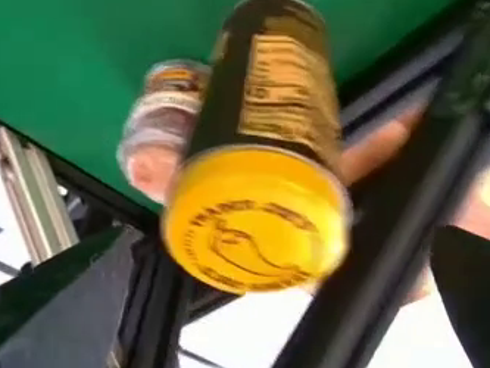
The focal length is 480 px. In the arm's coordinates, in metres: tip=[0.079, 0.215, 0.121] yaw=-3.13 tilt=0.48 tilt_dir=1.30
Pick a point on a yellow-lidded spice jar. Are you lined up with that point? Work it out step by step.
Yellow-lidded spice jar: at (261, 180)
Going straight down, the gripper lands at: (296, 176)
Error right in the picture ≈ -0.009 m
Error up in the picture ≈ -0.002 m
Picture right, in the arm's axes = (cos(yaw), sin(yaw)) = (cos(-3.13), sin(-3.13)) = (-1.000, -0.012)
Picture up, in the arm's axes = (-sin(yaw), cos(yaw)) = (0.012, -1.000)
Move = error right × picture right + error up × picture up = -0.009 × (-1.000, -0.012) + (-0.002) × (0.012, -1.000) = (0.009, 0.002) m
Goal = tip + move = (0.079, 0.215) + (0.009, 0.002) = (0.088, 0.217) m
Length of the move = √(0.009² + 0.002²) = 0.009 m
Lined up (within 0.02 m)? 0.009 < 0.02, so yes
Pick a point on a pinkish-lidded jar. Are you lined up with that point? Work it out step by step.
Pinkish-lidded jar: at (161, 136)
Going straight down, the gripper lands at: (296, 176)
Error right in the picture ≈ -0.053 m
Error up in the picture ≈ -0.037 m, after correcting for the viewing angle (in raw pixels, the point is above the landing spot)
Picture right, in the arm's axes = (cos(yaw), sin(yaw)) = (cos(-3.13), sin(-3.13)) = (-1.000, -0.012)
Picture up, in the arm's axes = (-sin(yaw), cos(yaw)) = (0.012, -1.000)
Move = error right × picture right + error up × picture up = -0.053 × (-1.000, -0.012) + (-0.037) × (0.012, -1.000) = (0.053, 0.038) m
Goal = tip + move = (0.079, 0.215) + (0.053, 0.038) = (0.132, 0.253) m
Length of the move = √(0.053² + 0.038²) = 0.065 m
Lined up (within 0.02 m)? 0.065 ≥ 0.02, so no
